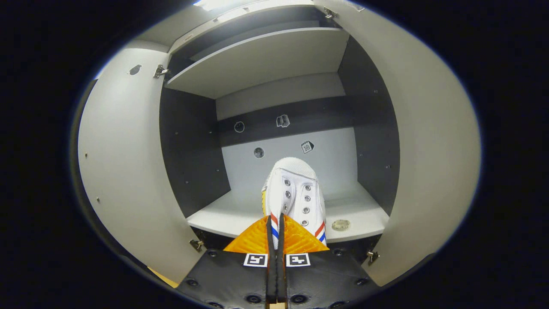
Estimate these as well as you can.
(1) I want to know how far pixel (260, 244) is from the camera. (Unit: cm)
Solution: 8.3 cm
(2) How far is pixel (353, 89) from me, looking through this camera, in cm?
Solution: 28.4 cm
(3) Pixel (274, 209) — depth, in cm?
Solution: 13.4 cm
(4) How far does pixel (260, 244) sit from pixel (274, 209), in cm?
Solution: 5.3 cm
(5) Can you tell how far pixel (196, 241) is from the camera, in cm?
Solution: 28.2 cm
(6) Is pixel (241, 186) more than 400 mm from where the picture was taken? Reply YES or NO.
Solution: YES
